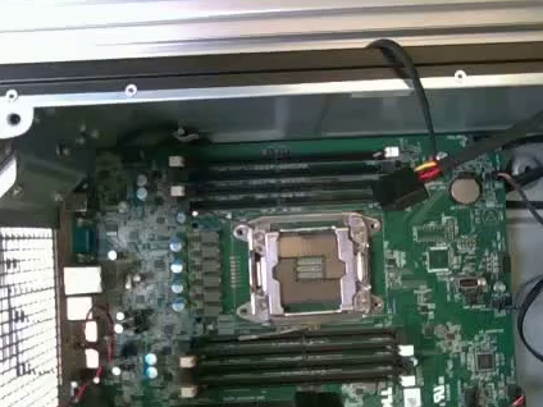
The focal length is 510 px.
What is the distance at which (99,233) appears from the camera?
360 millimetres

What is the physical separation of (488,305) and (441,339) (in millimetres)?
42

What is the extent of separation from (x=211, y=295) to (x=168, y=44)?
193mm

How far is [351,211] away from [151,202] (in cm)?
14.2

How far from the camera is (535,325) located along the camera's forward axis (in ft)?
1.188

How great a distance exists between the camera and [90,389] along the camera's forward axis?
34.6 cm

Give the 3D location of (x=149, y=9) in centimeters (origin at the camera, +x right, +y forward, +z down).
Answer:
(-9.4, 39.1, -14.9)

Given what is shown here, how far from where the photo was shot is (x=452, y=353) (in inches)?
13.83

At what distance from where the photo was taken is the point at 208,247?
354 millimetres

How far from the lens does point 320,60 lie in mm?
211

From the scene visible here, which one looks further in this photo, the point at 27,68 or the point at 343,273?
the point at 343,273

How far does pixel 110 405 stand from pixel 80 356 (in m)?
0.044

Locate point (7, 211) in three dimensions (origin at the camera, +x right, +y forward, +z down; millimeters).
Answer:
(-140, 267, 4)

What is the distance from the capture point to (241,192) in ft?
1.179

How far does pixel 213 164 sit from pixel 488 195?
19.8cm

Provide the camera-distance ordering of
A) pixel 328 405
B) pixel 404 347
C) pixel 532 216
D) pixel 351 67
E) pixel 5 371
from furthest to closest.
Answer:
1. pixel 532 216
2. pixel 404 347
3. pixel 5 371
4. pixel 351 67
5. pixel 328 405

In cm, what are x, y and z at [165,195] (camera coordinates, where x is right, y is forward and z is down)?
(-7.5, 36.1, -0.6)

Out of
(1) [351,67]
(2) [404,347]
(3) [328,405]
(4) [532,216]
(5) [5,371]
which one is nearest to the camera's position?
(3) [328,405]

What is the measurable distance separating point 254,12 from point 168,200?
15.9 centimetres

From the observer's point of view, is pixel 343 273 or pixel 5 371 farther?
pixel 343 273

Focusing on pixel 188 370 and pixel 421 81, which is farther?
pixel 188 370

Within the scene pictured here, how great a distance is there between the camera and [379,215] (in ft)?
1.177

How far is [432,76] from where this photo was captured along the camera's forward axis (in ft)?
0.696
